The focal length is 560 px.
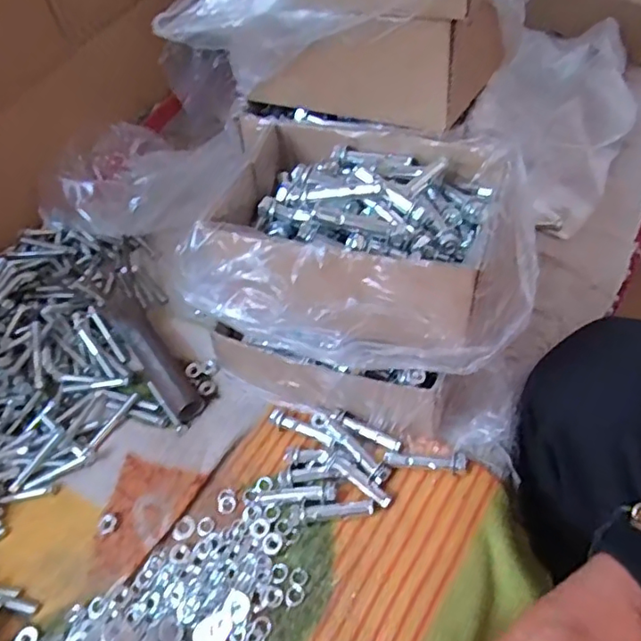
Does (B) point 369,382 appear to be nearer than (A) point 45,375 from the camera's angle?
Yes

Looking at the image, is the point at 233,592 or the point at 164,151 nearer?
the point at 233,592

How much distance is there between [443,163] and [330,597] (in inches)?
11.51

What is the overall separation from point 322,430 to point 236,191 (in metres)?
0.19

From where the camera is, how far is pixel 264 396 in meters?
0.45

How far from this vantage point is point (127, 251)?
0.58 m

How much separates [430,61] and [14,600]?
1.558ft

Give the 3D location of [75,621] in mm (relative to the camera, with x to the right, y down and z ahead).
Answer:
(-159, 195, 358)

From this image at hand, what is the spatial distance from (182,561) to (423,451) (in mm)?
184

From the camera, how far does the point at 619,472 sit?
1.168ft

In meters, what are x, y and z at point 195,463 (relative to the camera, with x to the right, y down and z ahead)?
(-0.095, 0.108, 0.423)

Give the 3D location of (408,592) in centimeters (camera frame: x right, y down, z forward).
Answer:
(5.5, 17.1, 35.5)

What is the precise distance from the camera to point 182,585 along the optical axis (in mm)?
368

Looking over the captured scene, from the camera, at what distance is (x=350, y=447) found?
40.3cm

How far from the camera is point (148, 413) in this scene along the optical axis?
1.484 feet

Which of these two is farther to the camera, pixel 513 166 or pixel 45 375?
pixel 45 375

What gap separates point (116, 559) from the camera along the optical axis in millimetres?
385

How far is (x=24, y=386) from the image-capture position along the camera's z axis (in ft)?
1.50

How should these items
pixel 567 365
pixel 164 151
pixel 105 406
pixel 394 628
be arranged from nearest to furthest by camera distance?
pixel 394 628 < pixel 567 365 < pixel 105 406 < pixel 164 151

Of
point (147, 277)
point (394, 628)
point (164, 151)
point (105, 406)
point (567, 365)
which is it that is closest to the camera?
point (394, 628)

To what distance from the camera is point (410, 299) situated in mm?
319

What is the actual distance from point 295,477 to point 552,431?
0.18 meters

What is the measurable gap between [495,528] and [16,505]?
1.152ft
